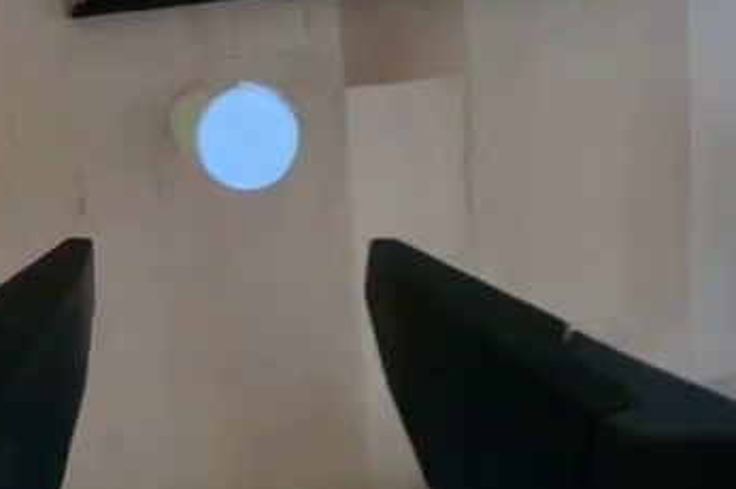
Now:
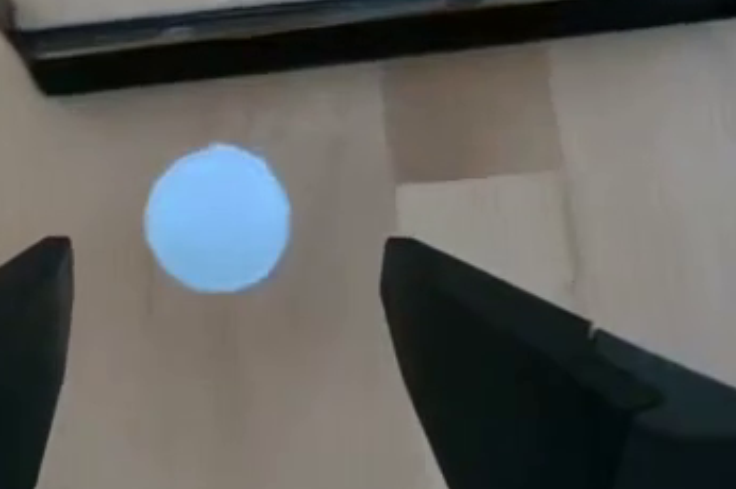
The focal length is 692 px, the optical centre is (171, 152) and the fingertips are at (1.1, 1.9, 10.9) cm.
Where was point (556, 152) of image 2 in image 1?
[463, 58]
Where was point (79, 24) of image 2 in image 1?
out of view
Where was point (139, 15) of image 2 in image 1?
out of view
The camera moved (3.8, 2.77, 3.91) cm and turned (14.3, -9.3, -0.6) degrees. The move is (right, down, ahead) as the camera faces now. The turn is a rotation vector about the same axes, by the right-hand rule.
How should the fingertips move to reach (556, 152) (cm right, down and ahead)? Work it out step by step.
Same point in image 1: (463, 58)
Lens distortion: small
Corrected for the turn = (463, 58) rotated by (-14.3, 9.3, 0.6) degrees = (606, 235)
Disparity in y = 235 - 152 = 83 px
Pixels from centre = 235 - 152 = 83 px
Depth = (focal length * move down - pixels from centre * move ahead) / disparity = (692 * 2.77 - 83 * 3.91) / 83 = (1916.84 - 324.53) / 83 = 1592.31 / 83 = 19.2 cm
Right of the camera = (x - centre x) * depth / focal length = (556 - 171) * 19.2 / 692 = 10.7 cm
Down from the camera = (y - centre y) * depth / focal length = (152 - 152) * 19.2 / 692 = 0.0 cm
From the fingertips = (right, down, depth) - fingertips = (10.7, 0.0, 19.2) - (1.1, 1.9, 10.9) = (9.6, -1.9, 8.3) cm
Would closing now pinch that exact spot? no
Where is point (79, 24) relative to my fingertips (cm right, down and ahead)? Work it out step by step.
Same point in image 1: out of view, so can't triangulate
Depth by eye ≈ 14.5 cm
Right of the camera = (x - centre x) * depth / focal length = (79 - 171) * 14.5 / 692 = -1.9 cm
Down from the camera = (y - centre y) * depth / focal length = (24 - 152) * 14.5 / 692 = -2.7 cm
From the fingertips = (right, down, depth) - fingertips = (-1.9, -2.7, 14.5) - (1.1, 1.9, 10.9) = (-3.0, -4.6, 3.6) cm
Would closing now pinch that exact spot? no
